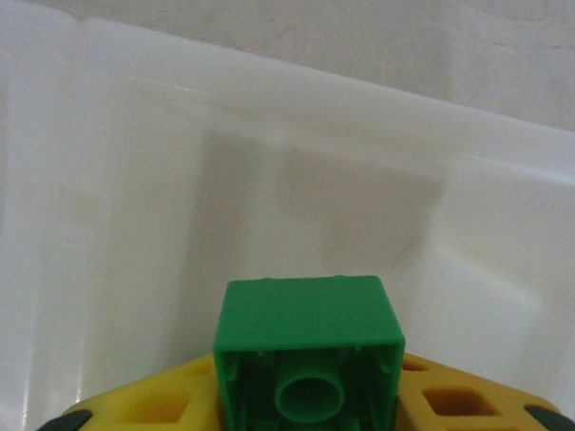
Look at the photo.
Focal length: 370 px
Which vertical way does the arm shift, in its camera's picture, to aim straight at the green lego at pixel column 306, row 323?
up
